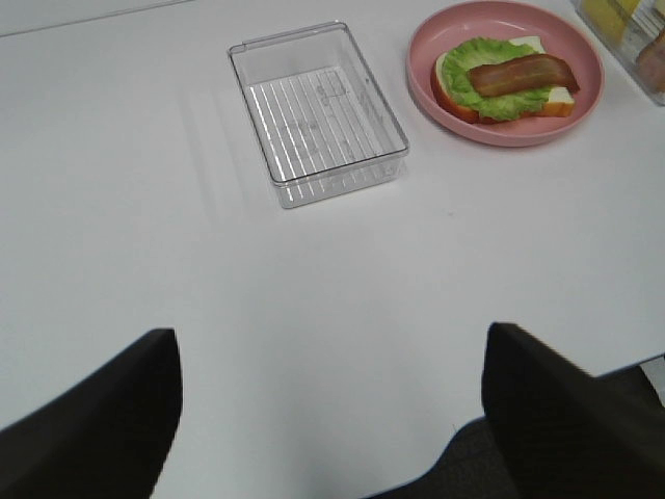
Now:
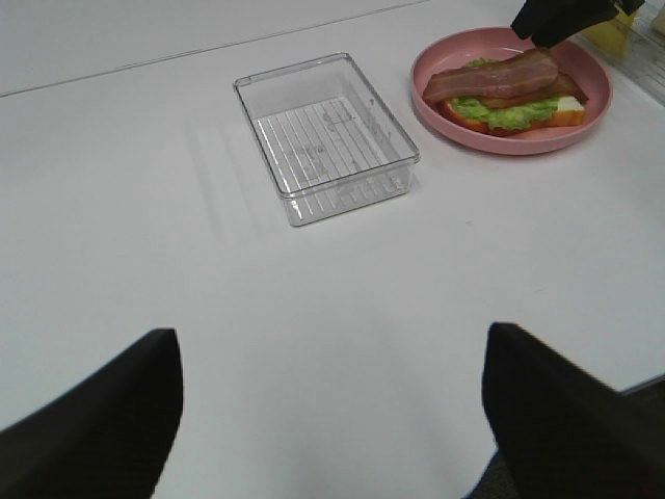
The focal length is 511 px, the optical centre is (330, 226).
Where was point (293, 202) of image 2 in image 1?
[286, 189]
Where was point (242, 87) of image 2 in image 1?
[236, 54]
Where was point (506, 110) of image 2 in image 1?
[498, 99]
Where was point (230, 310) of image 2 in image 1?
[222, 291]
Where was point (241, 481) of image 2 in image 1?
[232, 453]
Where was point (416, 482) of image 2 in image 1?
[385, 460]
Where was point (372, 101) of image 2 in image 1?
[367, 80]
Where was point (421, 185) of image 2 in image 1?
[410, 171]
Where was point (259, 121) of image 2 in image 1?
[252, 88]
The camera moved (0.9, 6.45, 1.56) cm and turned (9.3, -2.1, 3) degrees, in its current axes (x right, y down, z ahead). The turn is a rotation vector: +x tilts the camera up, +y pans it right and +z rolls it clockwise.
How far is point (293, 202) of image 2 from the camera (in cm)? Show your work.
In image 1: (286, 189)
Lens distortion: small
Corrected for the turn = (286, 189) rotated by (-9.3, 2.1, -3) degrees = (305, 274)
Disparity in y = 274 - 202 = 72 px
Pixels from centre = 274 - 226 = 48 px
Depth = (focal length × move down - pixels from centre × move ahead) / disparity = (511 × 6.45 - 48 × 1.56) / 72 = (3295.95 - 74.88) / 72 = 3221.07 / 72 = 44.7 cm
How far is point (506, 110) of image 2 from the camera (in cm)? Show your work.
In image 1: (498, 99)
Lens distortion: small
Corrected for the turn = (498, 99) rotated by (-9.3, 2.1, -3) degrees = (509, 174)
Disparity in y = 174 - 110 = 64 px
Pixels from centre = 174 - 226 = -52 px
Depth = (focal length × move down - pixels from centre × move ahead) / disparity = (511 × 6.45 - (-52) × 1.56) / 64 = (3295.95 - (-81.12)) / 64 = 3377.07 / 64 = 52.8 cm
